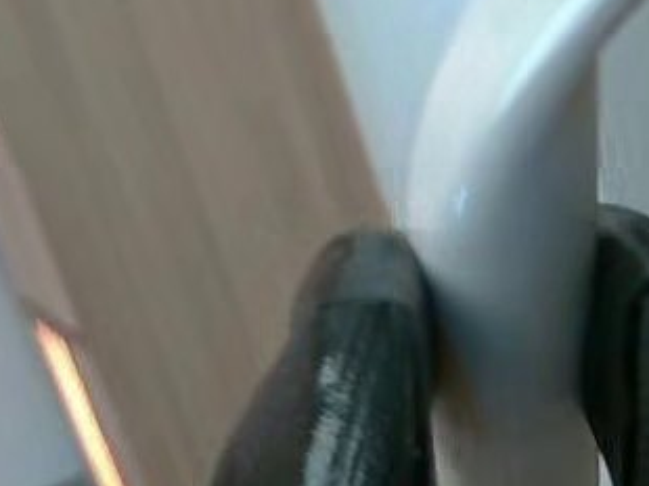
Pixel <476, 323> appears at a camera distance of 83 millimetres.
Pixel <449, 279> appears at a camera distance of 81 millimetres.
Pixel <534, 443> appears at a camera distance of 90 millimetres.
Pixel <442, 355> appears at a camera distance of 86 millimetres.
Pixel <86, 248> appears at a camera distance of 1055 millimetres.
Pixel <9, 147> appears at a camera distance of 1050 millimetres.
